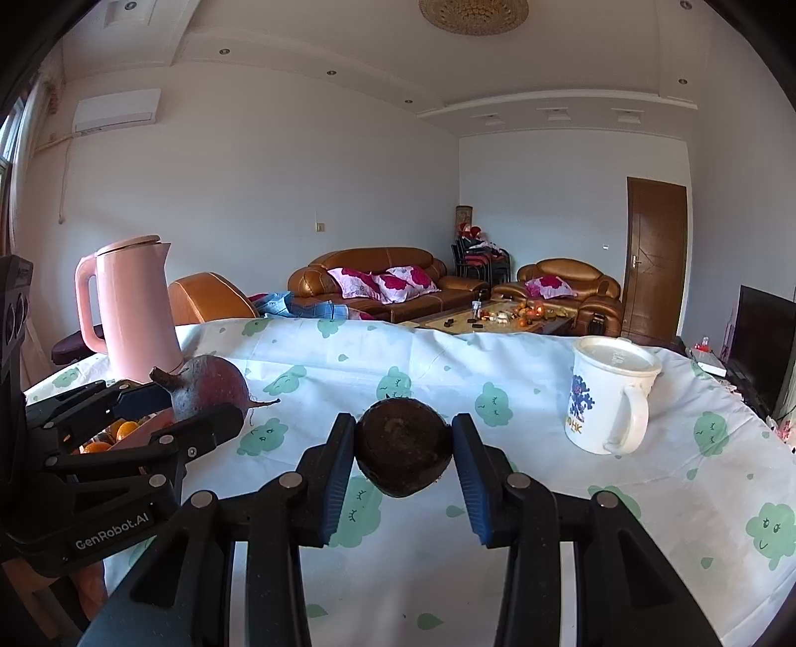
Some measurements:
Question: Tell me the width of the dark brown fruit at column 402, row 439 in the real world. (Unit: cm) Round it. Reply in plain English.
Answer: The real width of the dark brown fruit at column 402, row 439 is roughly 4 cm.

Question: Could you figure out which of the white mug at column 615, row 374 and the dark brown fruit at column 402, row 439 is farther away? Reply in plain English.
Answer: As for the white mug at column 615, row 374 and the dark brown fruit at column 402, row 439, the farther away is the white mug.

